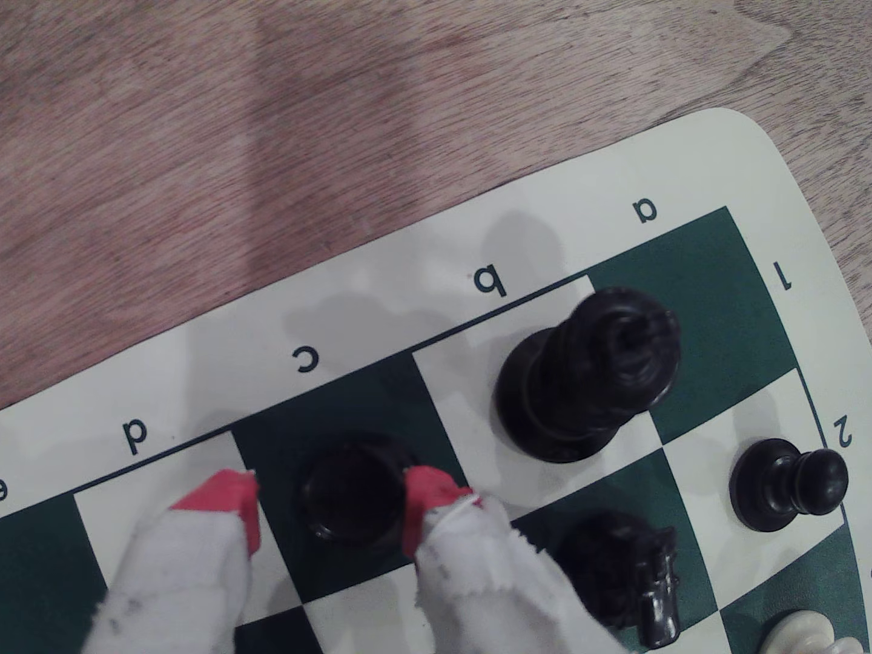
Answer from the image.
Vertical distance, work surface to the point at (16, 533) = 0.0 cm
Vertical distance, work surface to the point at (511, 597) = 4.7 cm
